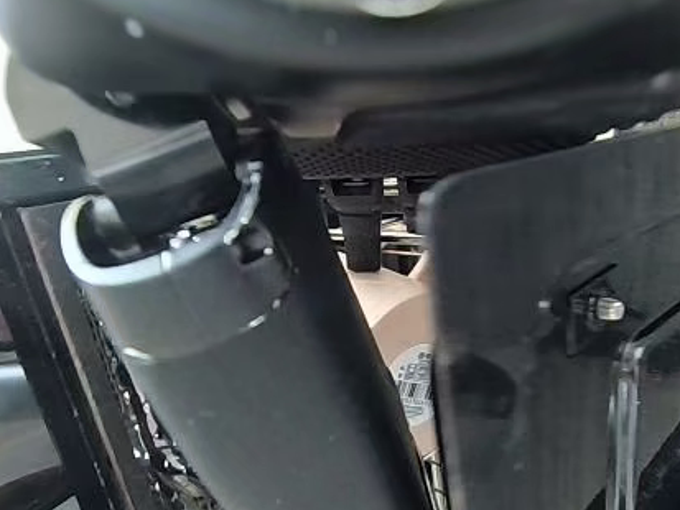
1. Is the camera more than 100 mm away from the spot at (382, 500)?
No.
2. Is the camera more than 200 mm away from the spot at (117, 403)?
Yes.
3. Is the camera more than 40 mm away from the spot at (506, 158)?
Yes.
